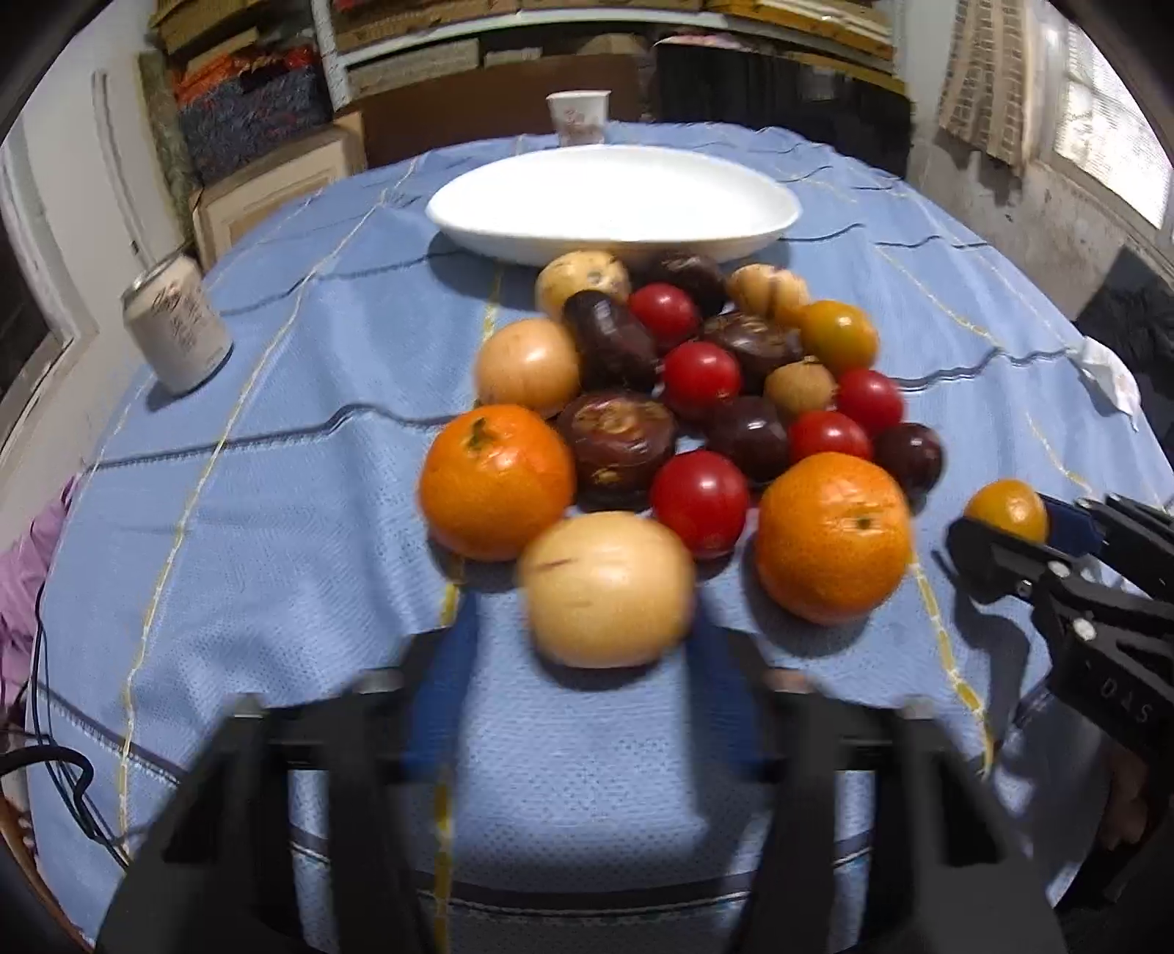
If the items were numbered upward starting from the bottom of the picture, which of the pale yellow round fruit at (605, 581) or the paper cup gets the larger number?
The paper cup
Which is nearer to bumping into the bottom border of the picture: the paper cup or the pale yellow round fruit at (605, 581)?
The pale yellow round fruit
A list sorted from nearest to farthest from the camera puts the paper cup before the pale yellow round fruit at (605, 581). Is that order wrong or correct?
Wrong
